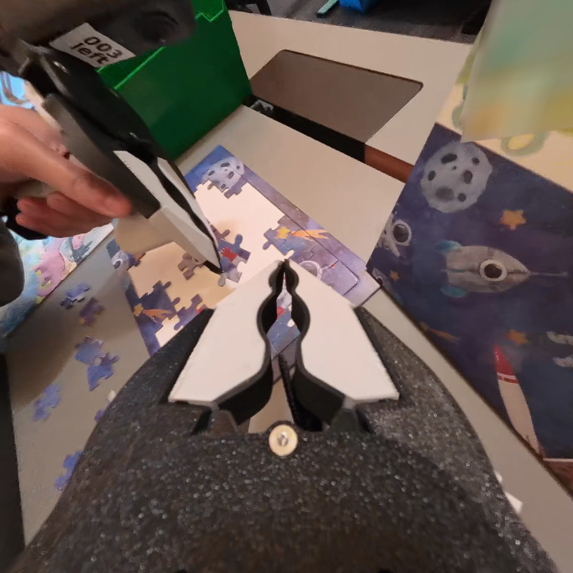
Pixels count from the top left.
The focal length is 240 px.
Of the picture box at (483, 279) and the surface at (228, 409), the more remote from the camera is the picture box at (483, 279).
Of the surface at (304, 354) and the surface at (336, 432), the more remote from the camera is the surface at (304, 354).
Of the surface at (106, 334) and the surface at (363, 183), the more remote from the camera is the surface at (106, 334).
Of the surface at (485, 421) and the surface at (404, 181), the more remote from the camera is the surface at (404, 181).
